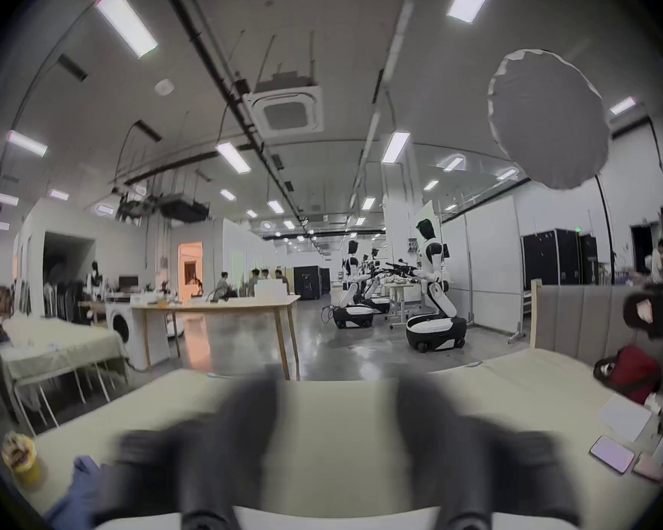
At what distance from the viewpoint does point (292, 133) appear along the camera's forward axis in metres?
3.07

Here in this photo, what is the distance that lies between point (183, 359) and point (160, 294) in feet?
2.84

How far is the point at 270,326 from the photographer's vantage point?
4.28 m

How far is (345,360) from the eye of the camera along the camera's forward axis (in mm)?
2252

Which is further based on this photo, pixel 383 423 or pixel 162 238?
pixel 162 238

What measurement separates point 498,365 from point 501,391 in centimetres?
25.0

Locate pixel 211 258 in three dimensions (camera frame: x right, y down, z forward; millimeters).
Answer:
(-3928, -223, 6424)

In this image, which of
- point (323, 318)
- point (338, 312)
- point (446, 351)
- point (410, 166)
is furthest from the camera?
point (410, 166)

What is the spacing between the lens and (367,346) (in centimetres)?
265.2

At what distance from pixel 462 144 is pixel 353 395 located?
7922 mm

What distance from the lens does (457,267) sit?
3275mm

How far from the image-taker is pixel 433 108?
420.8 centimetres

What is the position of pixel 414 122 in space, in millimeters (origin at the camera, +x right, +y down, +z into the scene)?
(2293, -4035, 4962)

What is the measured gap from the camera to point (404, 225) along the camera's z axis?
5742 millimetres

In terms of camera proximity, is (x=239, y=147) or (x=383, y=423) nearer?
(x=383, y=423)

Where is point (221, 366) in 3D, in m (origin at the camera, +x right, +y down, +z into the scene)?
(-1.266, 1.144, 2.089)

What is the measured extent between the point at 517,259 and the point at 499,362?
192.2cm

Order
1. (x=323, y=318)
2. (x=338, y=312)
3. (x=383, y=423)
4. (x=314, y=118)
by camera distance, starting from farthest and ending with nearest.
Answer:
(x=323, y=318), (x=338, y=312), (x=314, y=118), (x=383, y=423)

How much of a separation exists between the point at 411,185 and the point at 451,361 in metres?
5.29

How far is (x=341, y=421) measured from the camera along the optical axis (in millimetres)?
571

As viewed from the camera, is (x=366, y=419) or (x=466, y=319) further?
(x=466, y=319)

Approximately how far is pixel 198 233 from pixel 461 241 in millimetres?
7574

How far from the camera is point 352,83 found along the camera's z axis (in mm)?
3632
